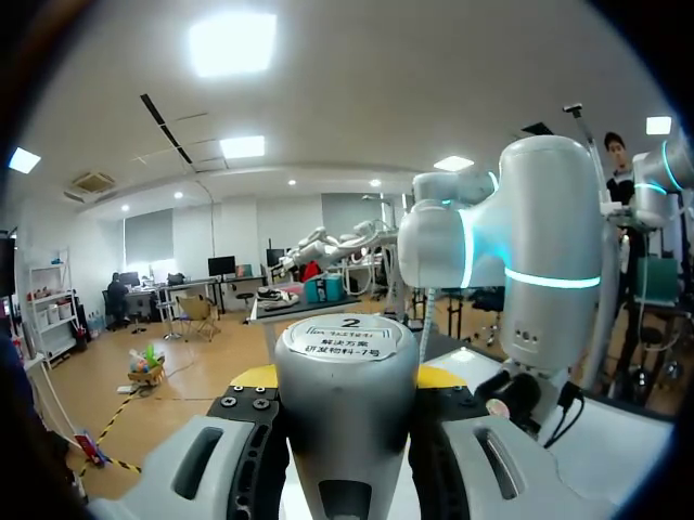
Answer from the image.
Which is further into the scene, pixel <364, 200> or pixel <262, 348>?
pixel <364, 200>
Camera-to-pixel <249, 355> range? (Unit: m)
2.38 m
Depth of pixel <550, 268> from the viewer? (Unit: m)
0.12 m
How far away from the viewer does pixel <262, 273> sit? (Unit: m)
4.56 m
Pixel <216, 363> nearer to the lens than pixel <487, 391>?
no
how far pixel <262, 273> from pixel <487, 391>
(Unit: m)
4.83 m
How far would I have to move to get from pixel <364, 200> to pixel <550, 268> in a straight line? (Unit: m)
5.37 m
